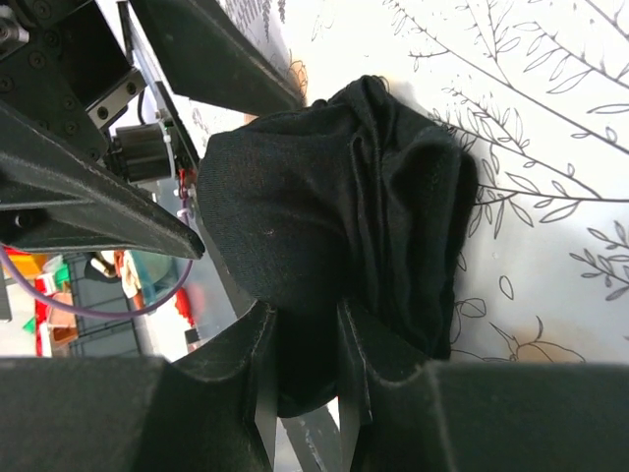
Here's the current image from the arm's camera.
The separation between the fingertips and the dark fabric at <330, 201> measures 4.9 cm.
